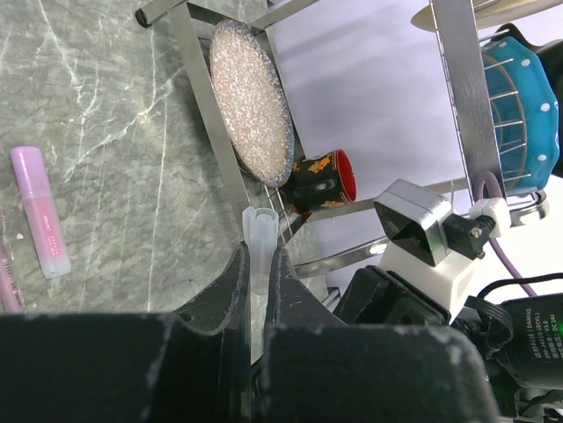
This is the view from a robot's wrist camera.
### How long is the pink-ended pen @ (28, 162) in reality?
11.7 cm

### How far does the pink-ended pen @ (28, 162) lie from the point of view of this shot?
29.6 cm

